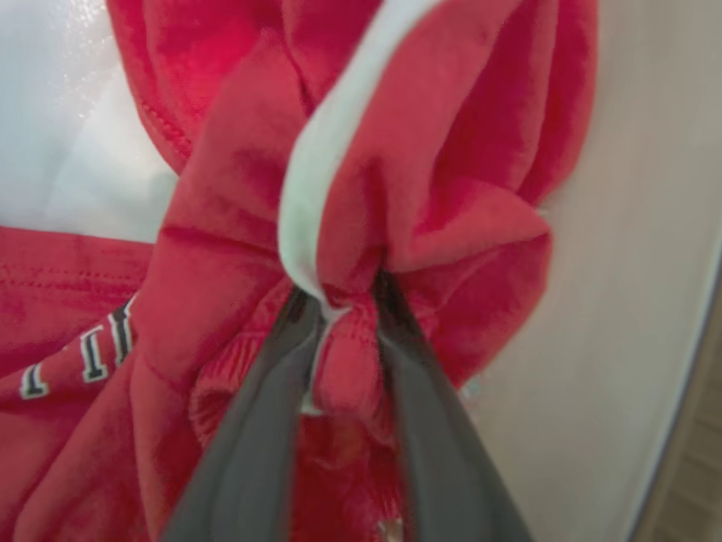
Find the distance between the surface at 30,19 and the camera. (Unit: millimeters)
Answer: 98 mm.
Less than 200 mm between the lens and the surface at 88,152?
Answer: Yep.
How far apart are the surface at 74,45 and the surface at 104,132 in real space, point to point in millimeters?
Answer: 27 mm.
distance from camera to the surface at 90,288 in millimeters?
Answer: 110 mm.
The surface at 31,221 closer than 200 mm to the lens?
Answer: Yep.
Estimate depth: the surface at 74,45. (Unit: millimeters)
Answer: 104 mm.
